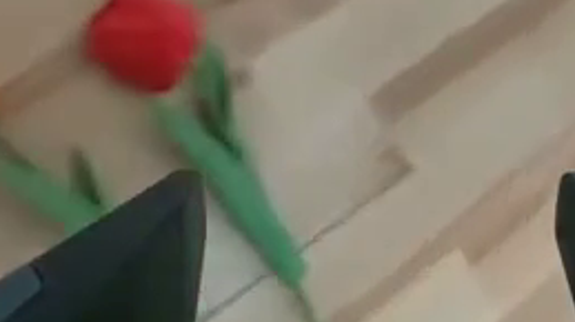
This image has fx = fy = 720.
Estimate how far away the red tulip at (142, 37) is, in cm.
32.4
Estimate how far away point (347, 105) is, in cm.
35.8
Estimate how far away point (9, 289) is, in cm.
6.8
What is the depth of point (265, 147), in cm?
34.3
